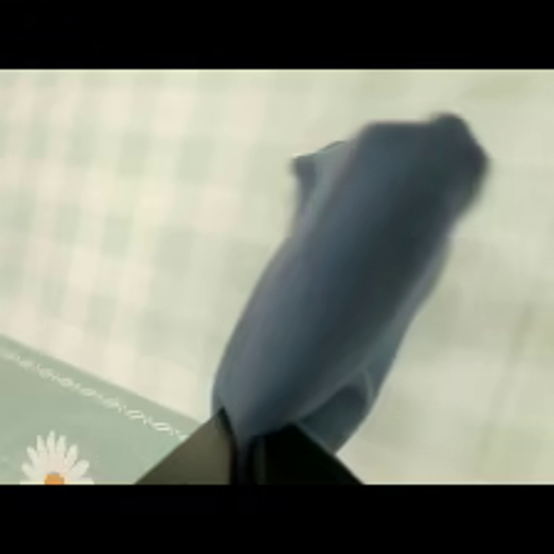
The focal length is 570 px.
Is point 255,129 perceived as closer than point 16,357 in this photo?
Yes

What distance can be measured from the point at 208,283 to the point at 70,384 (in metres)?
0.209

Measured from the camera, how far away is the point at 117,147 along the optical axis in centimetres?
56.2

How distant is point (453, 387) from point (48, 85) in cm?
52.7

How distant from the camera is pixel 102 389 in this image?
0.569 meters

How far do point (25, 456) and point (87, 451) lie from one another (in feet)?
0.336

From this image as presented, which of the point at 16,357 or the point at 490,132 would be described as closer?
the point at 490,132

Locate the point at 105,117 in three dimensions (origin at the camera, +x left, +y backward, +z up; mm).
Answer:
(137, -574, 193)

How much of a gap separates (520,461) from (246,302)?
230 millimetres

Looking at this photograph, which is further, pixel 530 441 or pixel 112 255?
pixel 112 255

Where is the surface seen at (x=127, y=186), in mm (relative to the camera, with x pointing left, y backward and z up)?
(110, -553, 118)

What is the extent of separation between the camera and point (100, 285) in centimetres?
57.3

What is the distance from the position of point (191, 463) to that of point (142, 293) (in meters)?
0.411

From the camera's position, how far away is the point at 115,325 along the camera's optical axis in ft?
1.837

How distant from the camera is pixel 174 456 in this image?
0.146m

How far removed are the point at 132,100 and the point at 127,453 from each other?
0.343 meters

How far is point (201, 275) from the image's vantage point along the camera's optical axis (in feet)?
1.639

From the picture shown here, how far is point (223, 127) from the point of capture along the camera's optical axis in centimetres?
48.4

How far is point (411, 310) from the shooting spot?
15.43 inches

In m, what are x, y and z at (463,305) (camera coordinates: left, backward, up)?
(-0.147, -0.374, 0.002)

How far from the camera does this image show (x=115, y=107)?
0.566 m
